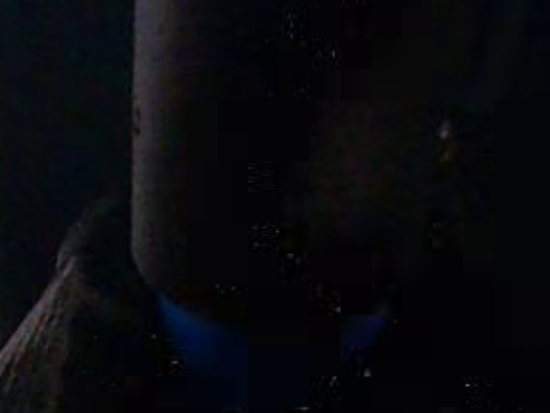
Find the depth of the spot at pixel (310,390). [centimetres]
6.5 cm
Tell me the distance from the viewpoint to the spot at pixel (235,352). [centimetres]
6.4 cm
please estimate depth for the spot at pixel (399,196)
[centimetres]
5.9 cm
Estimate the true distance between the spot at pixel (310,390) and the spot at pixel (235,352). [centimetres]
0.7 cm
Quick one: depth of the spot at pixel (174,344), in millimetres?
66 mm
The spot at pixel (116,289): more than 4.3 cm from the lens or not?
yep
